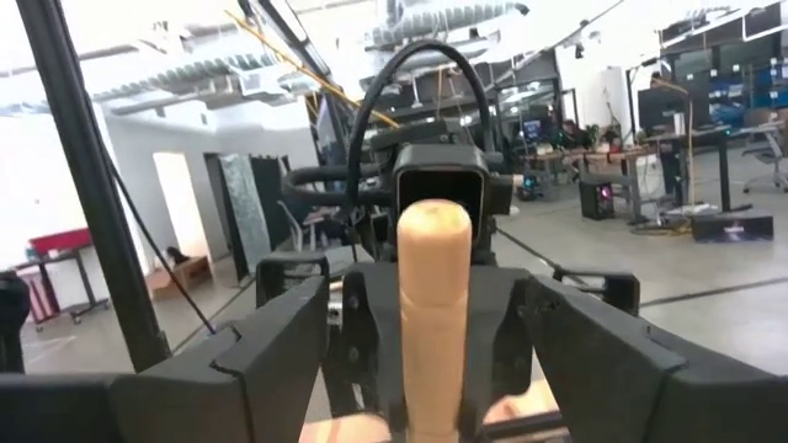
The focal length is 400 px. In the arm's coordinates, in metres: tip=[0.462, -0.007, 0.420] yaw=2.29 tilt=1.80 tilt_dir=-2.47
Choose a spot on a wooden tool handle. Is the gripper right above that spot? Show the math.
Wooden tool handle: at (434, 228)
Spot straight below the gripper: (446, 397)
Error right in the picture ≈ 0.002 m
Error up in the picture ≈ -0.019 m (measured parallel to the ground, though from here the point appears above the landing spot)
Picture right, in the arm's axes = (cos(yaw), sin(yaw)) = (cos(2.29), sin(2.29)) = (-0.659, 0.752)
Picture up, in the arm's axes = (-sin(yaw), cos(yaw)) = (-0.752, -0.659)
Move = error right × picture right + error up × picture up = 0.002 × (-0.659, 0.752) + (-0.019) × (-0.752, -0.659) = (0.013, 0.014) m
New position = tip + move = (0.462, -0.007) + (0.013, 0.014) = (0.475, 0.007) m
Distance to move = √(0.013² + 0.014²) = 0.019 m
Lined up (within 0.02 m)? 0.019 < 0.02, so yes
